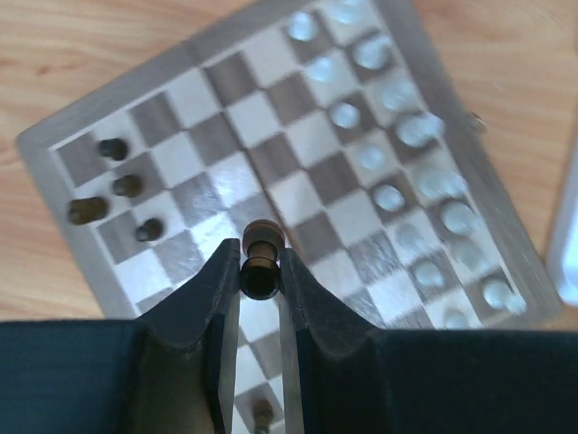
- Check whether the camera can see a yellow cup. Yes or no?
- no
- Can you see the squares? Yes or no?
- yes
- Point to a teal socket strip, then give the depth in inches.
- This photo doesn't show any teal socket strip.
